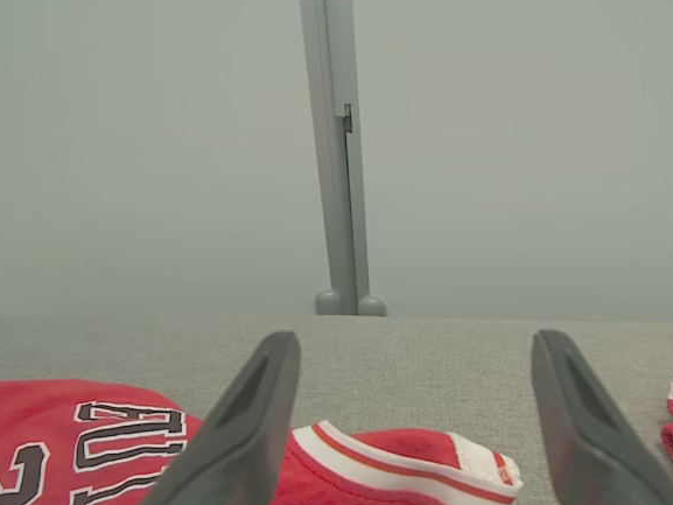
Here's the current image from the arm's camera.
What distance separates pixel column 95, row 426 from the camera in m? Roughly is fine. Leave out the unit. Answer: 0.32
Could you figure out which of pixel column 387, row 398 and pixel column 503, row 48 is farther away? Answer: pixel column 503, row 48
Pixel column 457, row 11 to pixel column 34, row 196, how far in m? Roughly is fine. Leave out the unit. Answer: 0.65
Figure out the depth difference between pixel column 34, row 196 and the closer pixel column 469, row 483
Use m. Roughly is fine. Leave out the unit. Answer: 0.67
Find which of pixel column 457, row 11 and pixel column 229, row 187 lies farther from the camera. Answer: pixel column 229, row 187
